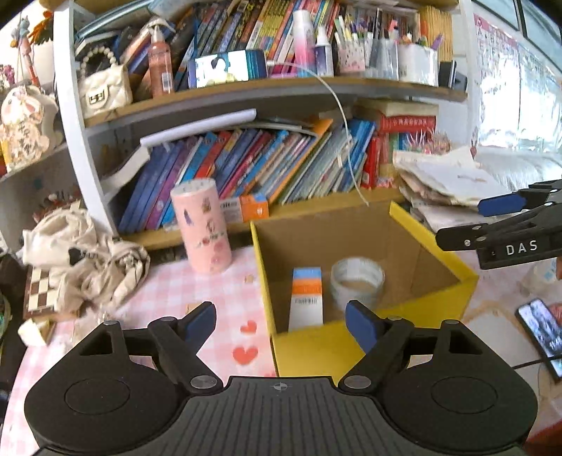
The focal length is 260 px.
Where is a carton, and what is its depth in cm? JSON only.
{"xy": [306, 297], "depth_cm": 33.6}
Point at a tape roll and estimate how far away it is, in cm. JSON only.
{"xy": [357, 281], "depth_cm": 40.8}
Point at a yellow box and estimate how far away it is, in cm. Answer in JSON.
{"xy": [319, 353], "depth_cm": 23.7}
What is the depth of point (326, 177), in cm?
62.7
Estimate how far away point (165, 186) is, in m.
0.54
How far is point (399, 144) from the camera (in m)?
0.64
